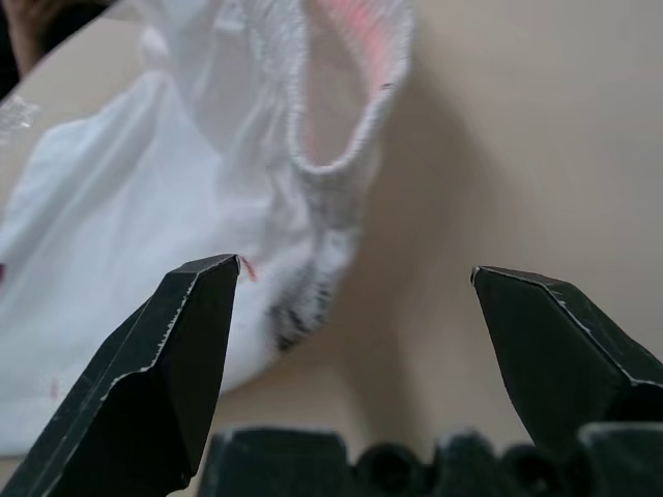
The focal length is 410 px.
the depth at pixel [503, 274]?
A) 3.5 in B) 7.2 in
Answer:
A
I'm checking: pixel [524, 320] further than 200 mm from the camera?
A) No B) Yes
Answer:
A
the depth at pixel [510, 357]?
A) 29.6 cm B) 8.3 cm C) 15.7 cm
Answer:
B
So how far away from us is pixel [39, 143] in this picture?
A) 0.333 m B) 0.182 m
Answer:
A
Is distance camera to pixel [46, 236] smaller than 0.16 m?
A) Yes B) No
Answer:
B
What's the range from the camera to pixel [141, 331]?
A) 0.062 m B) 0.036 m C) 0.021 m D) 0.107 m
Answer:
A
